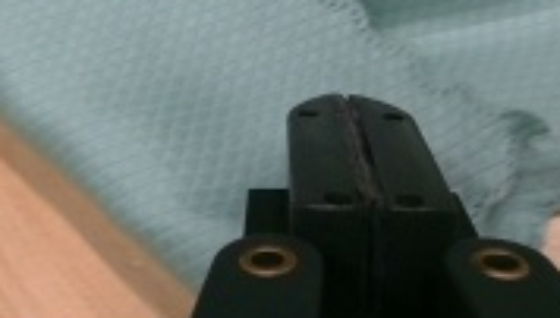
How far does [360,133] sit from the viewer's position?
0.302 feet

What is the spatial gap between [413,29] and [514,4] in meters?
0.022

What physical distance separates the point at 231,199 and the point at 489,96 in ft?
0.191

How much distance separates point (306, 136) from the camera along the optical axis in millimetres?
89

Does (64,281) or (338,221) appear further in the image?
(64,281)

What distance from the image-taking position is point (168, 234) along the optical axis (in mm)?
102

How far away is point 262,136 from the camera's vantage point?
106 millimetres

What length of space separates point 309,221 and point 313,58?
0.153 ft

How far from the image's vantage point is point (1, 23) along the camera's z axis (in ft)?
0.412

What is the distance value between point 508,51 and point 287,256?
0.084 m

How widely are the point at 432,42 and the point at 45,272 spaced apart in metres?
0.088

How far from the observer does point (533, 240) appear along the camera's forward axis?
0.383ft

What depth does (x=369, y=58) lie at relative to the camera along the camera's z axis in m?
0.116

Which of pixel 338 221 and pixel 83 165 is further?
pixel 83 165

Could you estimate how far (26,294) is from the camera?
0.128m

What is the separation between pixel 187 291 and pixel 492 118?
2.43 inches

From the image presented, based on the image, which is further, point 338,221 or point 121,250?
point 121,250

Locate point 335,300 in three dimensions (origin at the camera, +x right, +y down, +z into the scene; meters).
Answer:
(0.006, 0.016, 0.078)

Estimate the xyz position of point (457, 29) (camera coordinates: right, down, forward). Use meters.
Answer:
(0.037, -0.027, 0.139)

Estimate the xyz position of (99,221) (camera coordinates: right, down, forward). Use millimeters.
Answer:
(-35, 12, 132)

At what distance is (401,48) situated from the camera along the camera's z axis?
0.407 feet
